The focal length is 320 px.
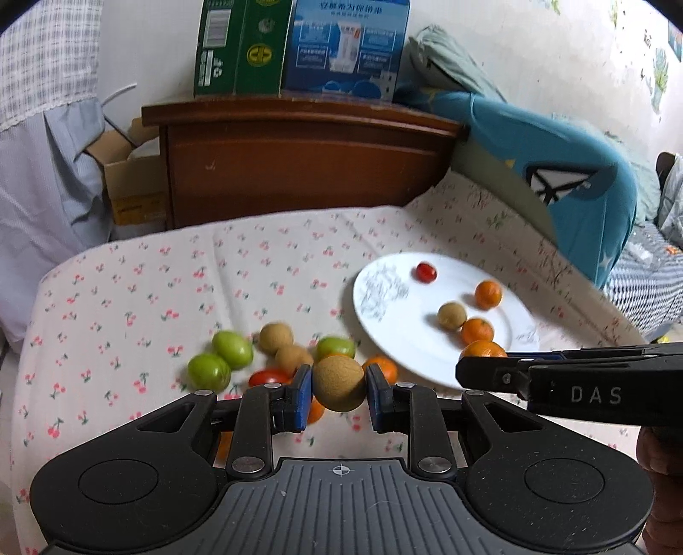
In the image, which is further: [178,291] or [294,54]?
[294,54]

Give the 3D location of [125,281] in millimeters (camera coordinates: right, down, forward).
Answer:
(-233, -14, 286)

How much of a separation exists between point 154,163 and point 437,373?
1.790 ft

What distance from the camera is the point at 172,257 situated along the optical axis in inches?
12.87

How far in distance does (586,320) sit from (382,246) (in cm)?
28.6

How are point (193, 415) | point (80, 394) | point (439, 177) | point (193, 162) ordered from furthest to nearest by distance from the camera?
1. point (439, 177)
2. point (193, 162)
3. point (80, 394)
4. point (193, 415)

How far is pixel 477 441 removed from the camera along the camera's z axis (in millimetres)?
74

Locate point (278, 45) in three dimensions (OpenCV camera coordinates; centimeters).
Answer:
(-7.8, -30.9, 30.1)

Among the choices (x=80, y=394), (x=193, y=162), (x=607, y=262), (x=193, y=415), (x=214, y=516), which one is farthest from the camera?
(x=193, y=162)

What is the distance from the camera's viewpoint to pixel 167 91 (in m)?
0.589

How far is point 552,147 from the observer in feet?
1.012

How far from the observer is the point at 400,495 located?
0.051 metres

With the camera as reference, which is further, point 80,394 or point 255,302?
point 255,302

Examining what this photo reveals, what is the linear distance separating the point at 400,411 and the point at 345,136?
1.367 ft

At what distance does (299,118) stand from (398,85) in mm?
430

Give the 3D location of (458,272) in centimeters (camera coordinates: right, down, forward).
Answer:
(14.5, -2.8, 37.8)

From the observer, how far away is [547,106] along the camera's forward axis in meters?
0.825

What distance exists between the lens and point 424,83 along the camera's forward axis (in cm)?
57.4

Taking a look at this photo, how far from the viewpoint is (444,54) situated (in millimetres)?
444

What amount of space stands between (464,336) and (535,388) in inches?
7.13

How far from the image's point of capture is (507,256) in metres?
0.396

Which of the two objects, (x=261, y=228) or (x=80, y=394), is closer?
(x=80, y=394)

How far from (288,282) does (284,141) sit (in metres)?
0.213
